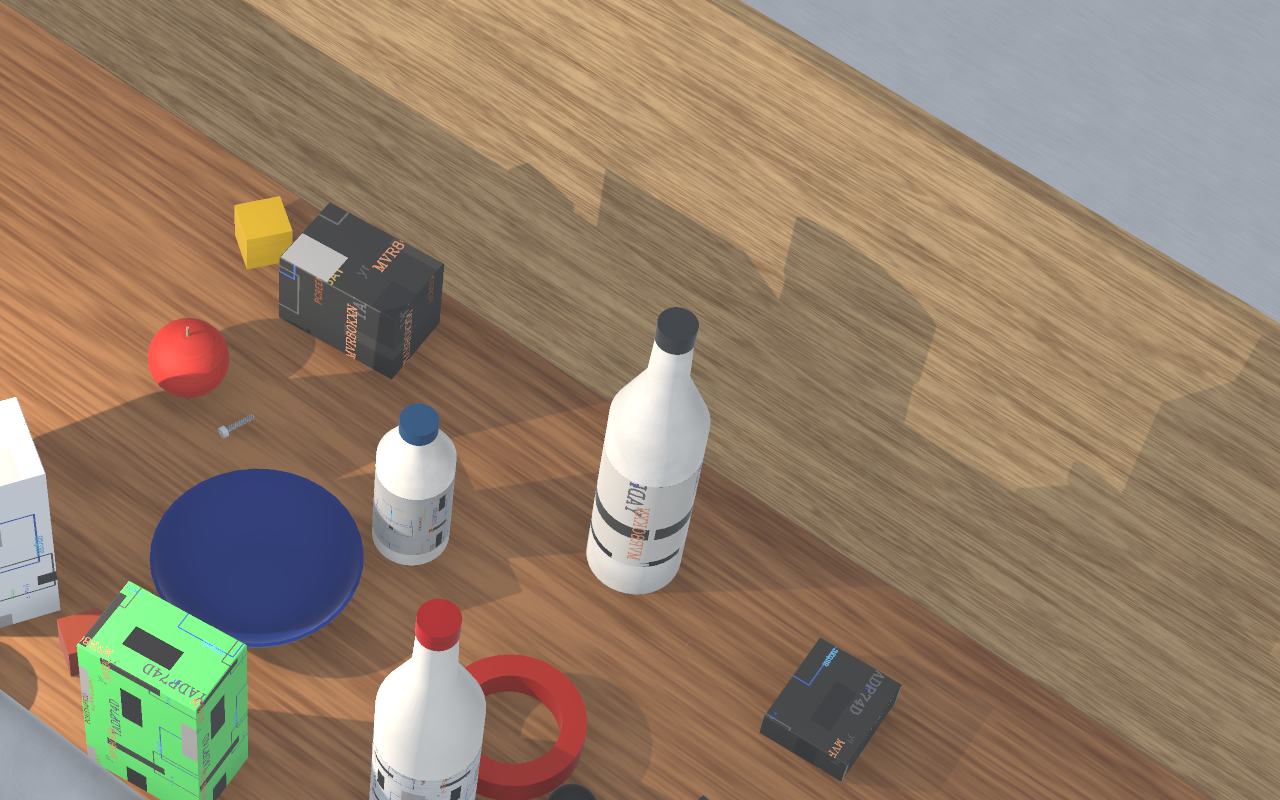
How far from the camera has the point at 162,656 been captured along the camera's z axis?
1.958 m

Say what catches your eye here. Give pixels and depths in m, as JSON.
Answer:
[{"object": "bottle", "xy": [413, 488], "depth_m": 2.132}]

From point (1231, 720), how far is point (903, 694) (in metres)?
0.449

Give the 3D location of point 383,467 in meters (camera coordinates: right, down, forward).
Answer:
(-0.195, 0.051, 2.136)

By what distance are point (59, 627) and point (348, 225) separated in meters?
0.419

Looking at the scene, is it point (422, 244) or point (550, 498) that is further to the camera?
point (422, 244)

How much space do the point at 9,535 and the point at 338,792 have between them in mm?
307

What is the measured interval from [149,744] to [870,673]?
553 mm

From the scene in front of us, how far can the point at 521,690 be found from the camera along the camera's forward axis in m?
2.157

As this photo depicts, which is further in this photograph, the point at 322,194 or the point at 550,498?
the point at 322,194

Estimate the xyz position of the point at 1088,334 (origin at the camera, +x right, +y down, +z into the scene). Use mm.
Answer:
(365, -53, 2292)

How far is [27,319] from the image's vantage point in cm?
231.9

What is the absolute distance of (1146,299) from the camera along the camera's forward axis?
7.294 ft

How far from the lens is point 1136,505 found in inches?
94.28

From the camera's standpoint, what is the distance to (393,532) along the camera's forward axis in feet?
7.171

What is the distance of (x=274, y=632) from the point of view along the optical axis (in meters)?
2.158

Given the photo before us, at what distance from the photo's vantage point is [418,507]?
2.153m

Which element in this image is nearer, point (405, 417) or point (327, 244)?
point (405, 417)
